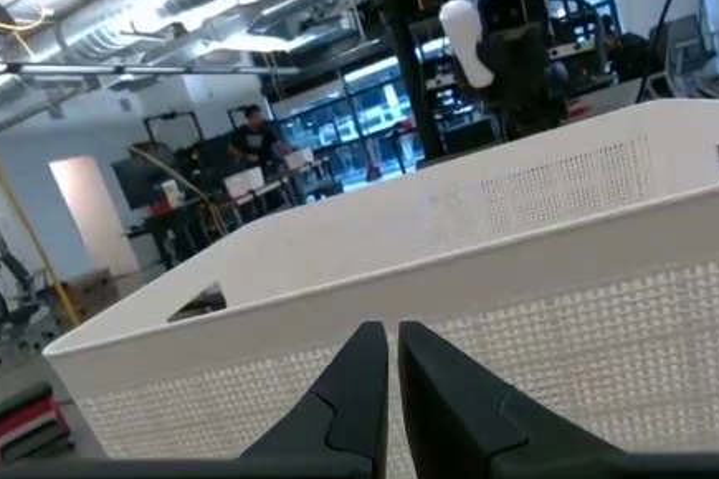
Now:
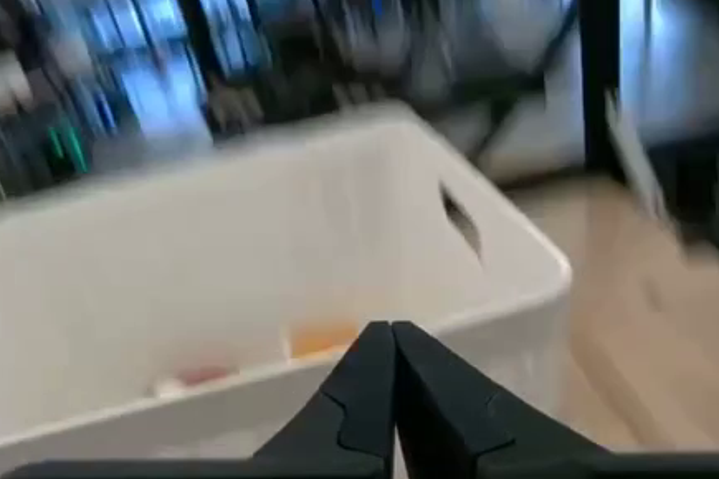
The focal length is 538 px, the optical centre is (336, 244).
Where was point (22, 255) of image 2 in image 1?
[280, 248]
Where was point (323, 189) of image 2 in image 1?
[563, 181]
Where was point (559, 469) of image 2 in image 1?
on the gripper
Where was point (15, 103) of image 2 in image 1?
[253, 197]
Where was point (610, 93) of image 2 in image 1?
out of view
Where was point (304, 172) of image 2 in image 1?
[544, 164]
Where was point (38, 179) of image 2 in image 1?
hidden
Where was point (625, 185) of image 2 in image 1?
out of view
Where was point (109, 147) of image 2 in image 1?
hidden
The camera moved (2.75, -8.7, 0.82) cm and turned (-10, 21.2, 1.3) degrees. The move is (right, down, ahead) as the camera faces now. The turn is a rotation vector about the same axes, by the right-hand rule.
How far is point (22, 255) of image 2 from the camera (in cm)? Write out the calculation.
In image 1: (280, 248)
Lens distortion: small
With the camera's turn undone = (280, 248) rotated by (10, -21.2, -1.3) degrees = (56, 151)
Parallax in y = 151 - 255 = -104 px
Pixels from centre = 151 - 244 = -93 px
Depth = (focal length * move down - pixels from centre * move ahead) / parallax = (538 * (-8.7) - (-93) * 0.82) / (-104) = (-4680.6 - (-76.26)) / (-104) = -4604.34 / (-104) = 44.3 cm
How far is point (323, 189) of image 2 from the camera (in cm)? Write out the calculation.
In image 1: (563, 181)
Lens distortion: small
With the camera's turn undone = (563, 181) rotated by (10, -21.2, -1.3) degrees = (353, 88)
Parallax in y = 88 - 189 = -101 px
Pixels from centre = 88 - 244 = -156 px
Depth = (focal length * move down - pixels from centre * move ahead) / parallax = (538 * (-8.7) - (-156) * 0.82) / (-101) = (-4680.6 - (-127.92)) / (-101) = -4552.68 / (-101) = 45.1 cm
